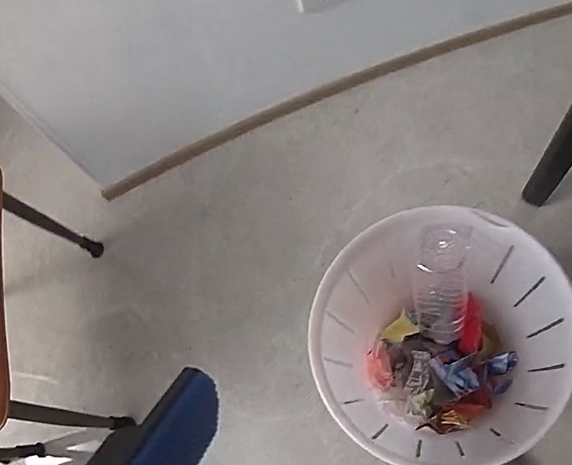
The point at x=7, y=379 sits 64.5 cm from the camera.
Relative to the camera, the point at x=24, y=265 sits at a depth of 122.4 cm.
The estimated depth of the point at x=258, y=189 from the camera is 112.0 cm.
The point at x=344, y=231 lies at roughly 103.8 cm from the camera.
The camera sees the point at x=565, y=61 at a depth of 106.3 cm.
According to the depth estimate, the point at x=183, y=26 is 86.3 cm from the camera.
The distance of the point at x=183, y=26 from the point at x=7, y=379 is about 64.5 cm.
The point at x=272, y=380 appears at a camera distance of 96.6 cm.
